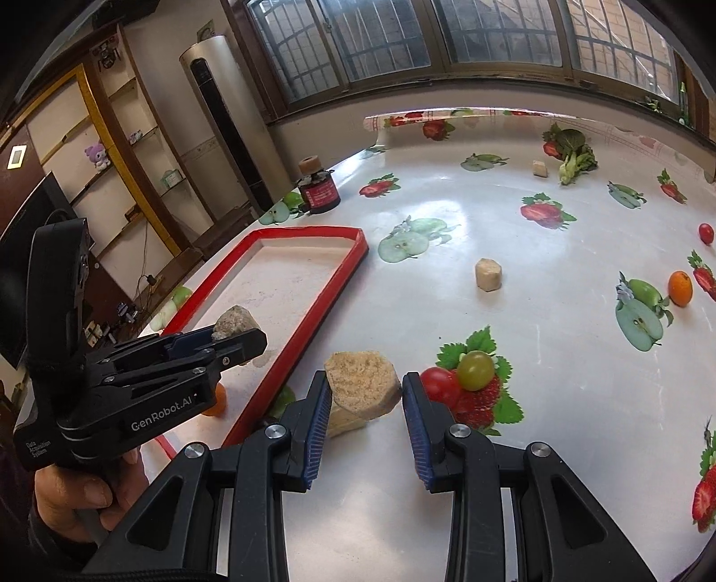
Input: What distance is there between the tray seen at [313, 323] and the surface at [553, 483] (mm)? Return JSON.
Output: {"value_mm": 217}
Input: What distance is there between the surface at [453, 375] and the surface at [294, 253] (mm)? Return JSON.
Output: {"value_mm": 271}
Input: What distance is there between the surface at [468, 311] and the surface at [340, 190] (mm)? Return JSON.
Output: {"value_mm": 357}
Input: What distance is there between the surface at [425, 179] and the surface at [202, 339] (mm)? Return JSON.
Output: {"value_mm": 394}
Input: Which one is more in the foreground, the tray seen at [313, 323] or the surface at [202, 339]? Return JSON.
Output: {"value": "surface at [202, 339]"}
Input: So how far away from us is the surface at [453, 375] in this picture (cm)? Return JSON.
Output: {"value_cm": 16.6}
